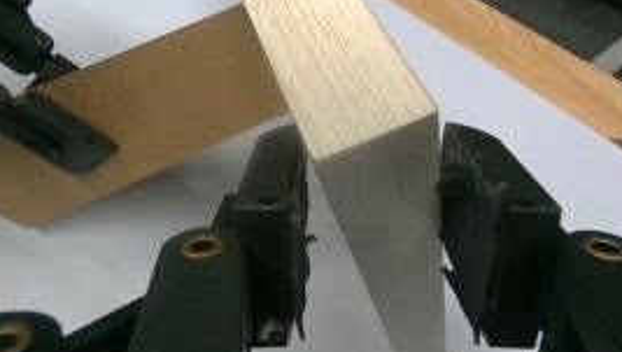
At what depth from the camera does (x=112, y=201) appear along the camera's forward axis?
28.4 centimetres

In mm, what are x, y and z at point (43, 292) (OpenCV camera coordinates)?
(-129, 56, 250)

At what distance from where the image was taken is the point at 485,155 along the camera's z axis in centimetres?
8.8

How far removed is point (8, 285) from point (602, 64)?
1.501m

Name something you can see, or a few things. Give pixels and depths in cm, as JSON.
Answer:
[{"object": "stand", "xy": [168, 110], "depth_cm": 20.2}]

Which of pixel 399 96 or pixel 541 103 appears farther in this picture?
pixel 541 103

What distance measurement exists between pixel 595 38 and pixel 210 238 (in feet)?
5.594

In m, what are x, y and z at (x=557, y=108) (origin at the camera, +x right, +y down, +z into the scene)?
(0.179, -0.049, 0.359)

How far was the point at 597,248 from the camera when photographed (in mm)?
68

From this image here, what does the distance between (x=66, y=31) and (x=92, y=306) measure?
0.220 metres

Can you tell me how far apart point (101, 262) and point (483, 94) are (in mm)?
272

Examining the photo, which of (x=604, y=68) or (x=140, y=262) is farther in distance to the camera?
(x=604, y=68)

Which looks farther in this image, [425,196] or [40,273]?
[40,273]

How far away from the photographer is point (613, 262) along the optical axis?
0.064 m

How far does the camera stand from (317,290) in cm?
26.1

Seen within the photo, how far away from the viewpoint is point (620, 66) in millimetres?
1354

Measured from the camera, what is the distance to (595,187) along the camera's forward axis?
0.317 m

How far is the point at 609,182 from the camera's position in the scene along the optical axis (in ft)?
1.049
